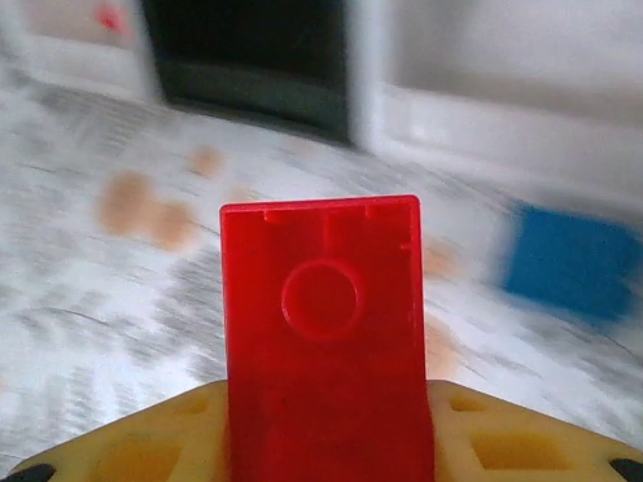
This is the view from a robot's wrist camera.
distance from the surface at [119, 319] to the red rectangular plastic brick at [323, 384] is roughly 8.7 in
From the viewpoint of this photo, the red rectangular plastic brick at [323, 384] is 3.1 in away.
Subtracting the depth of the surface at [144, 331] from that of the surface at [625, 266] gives -4.2 in.
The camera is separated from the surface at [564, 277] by 6.4 in.
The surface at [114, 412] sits 10.1 in from the camera.
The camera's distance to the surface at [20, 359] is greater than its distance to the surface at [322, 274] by 8.4 in.
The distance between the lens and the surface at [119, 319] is 10.7 in.
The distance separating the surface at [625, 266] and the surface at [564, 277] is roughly 0.7 in.
